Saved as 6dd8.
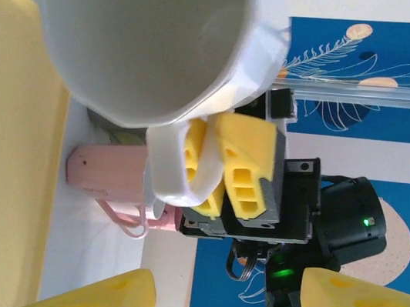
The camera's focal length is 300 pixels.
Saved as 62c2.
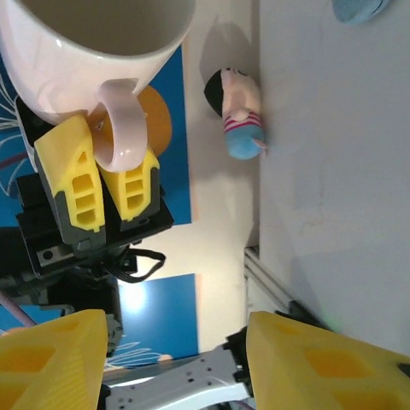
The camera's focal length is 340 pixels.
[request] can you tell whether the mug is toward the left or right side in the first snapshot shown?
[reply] left
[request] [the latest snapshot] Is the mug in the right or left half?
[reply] left
